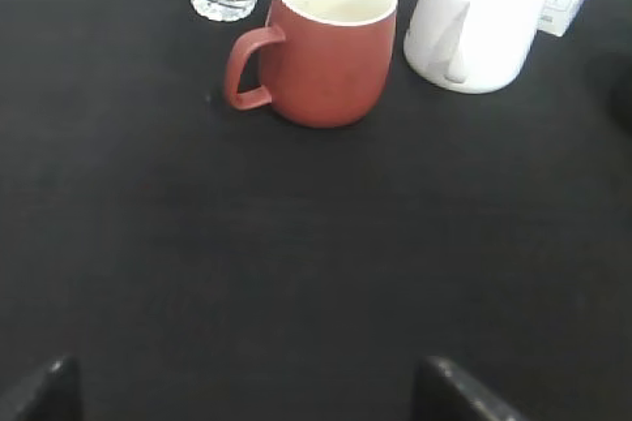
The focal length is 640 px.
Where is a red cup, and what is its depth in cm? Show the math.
Position in the image: (324, 42)
Opposite edges: (261, 28), (389, 60)
Span in the image = sqrt((389 - 261)^2 + (60 - 28)^2) = 132 px
Real span ≈ 8.7 cm
Depth = focal length * real span / span in the image = 640 * 8.7 / 132 = 42.2 cm
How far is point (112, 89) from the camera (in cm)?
46.0
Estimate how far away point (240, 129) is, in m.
0.438
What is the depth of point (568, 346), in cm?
33.7
